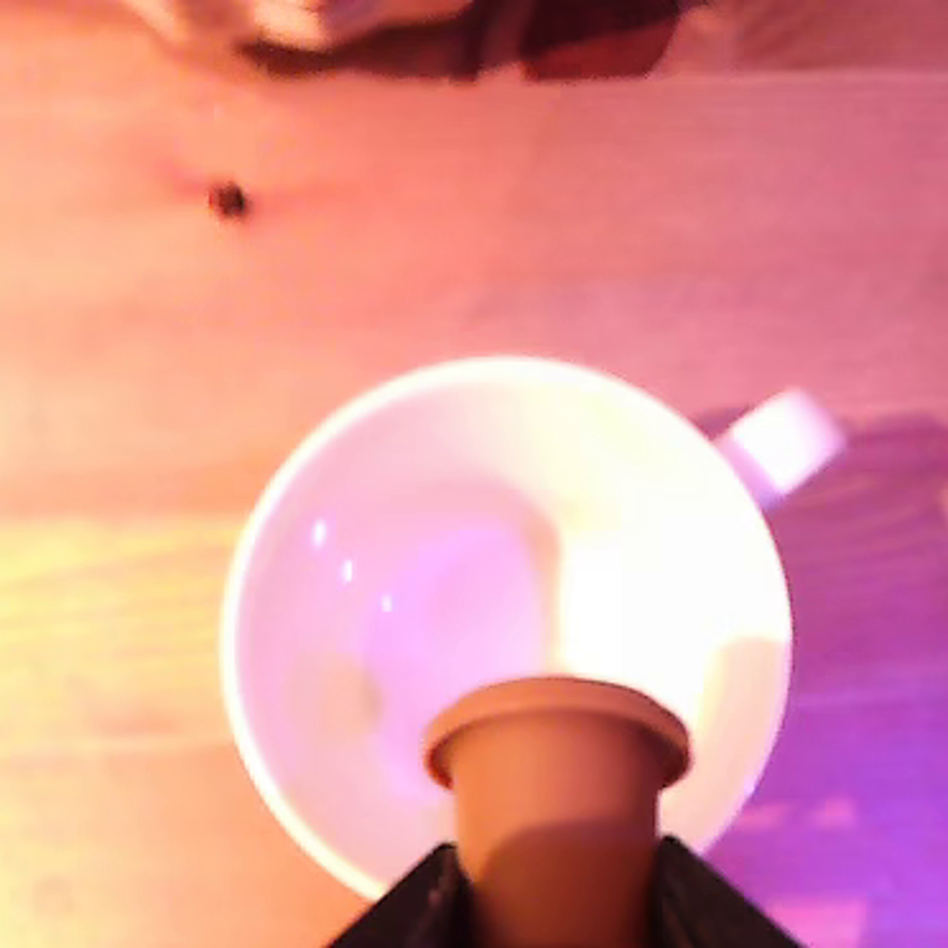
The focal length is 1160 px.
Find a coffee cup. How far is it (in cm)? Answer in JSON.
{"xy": [449, 612], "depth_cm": 23.9}
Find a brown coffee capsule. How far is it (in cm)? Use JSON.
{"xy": [554, 842], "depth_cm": 11.4}
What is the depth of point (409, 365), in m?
0.254
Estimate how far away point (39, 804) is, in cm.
24.0
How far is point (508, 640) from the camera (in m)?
0.240
